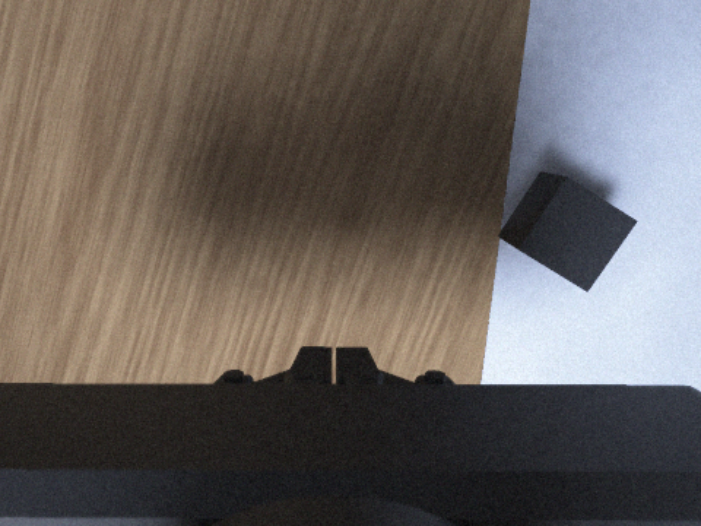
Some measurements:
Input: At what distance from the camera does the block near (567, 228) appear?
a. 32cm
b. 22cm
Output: b.
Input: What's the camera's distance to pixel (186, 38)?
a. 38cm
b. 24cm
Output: b.
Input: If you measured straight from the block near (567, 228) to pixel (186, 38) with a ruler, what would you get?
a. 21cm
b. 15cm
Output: b.
